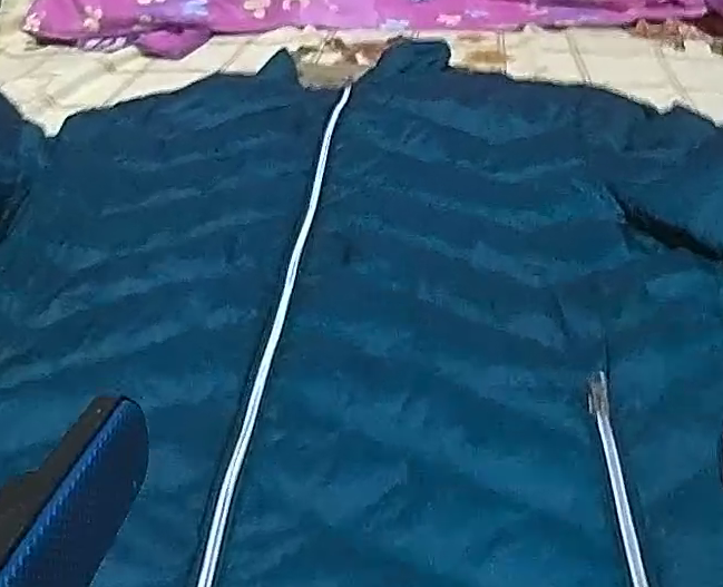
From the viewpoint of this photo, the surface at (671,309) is 37 cm away.
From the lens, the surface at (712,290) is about 38 cm away.
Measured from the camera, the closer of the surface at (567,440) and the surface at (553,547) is the surface at (553,547).
